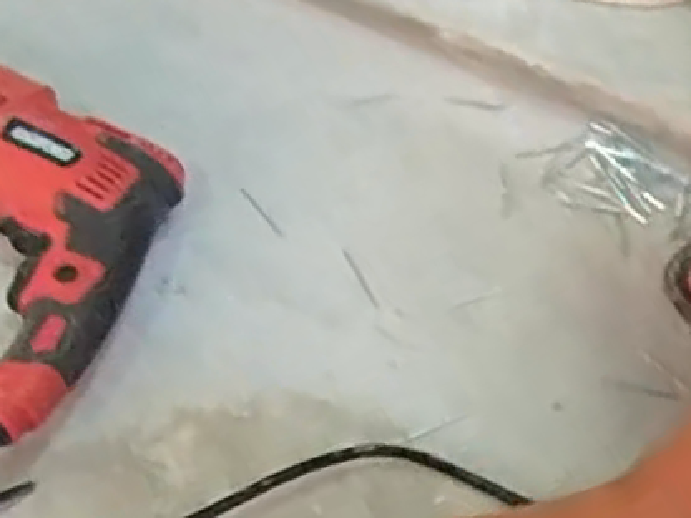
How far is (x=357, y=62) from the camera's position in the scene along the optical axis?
2.388 ft

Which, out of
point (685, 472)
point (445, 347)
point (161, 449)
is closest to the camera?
point (685, 472)

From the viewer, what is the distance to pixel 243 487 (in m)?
0.541

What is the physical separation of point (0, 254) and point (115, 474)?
0.148 meters

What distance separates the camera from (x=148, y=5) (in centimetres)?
73.2

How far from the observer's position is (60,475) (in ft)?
1.761

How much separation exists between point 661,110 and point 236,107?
27.4 centimetres

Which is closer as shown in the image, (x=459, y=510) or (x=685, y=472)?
(x=685, y=472)

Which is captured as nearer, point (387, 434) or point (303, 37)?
point (387, 434)

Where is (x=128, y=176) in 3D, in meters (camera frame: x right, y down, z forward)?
(-0.119, -0.045, 0.584)

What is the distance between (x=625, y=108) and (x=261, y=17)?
0.248m

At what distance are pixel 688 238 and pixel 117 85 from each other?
1.213 feet

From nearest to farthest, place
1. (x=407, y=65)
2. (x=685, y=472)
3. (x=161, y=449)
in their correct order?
(x=685, y=472)
(x=161, y=449)
(x=407, y=65)

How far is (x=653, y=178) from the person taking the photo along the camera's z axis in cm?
71.0

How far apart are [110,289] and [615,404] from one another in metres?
0.280

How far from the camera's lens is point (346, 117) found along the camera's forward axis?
2.321ft

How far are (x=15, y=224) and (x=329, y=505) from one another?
0.222 meters

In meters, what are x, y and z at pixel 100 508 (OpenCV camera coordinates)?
(-0.120, 0.122, 0.528)

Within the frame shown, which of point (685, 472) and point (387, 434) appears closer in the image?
point (685, 472)

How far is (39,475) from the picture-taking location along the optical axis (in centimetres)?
53.4

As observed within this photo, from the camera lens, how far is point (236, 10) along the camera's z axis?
2.427 feet

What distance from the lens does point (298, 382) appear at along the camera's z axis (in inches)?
23.20

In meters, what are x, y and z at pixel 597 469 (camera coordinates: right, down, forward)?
(0.132, 0.110, 0.593)
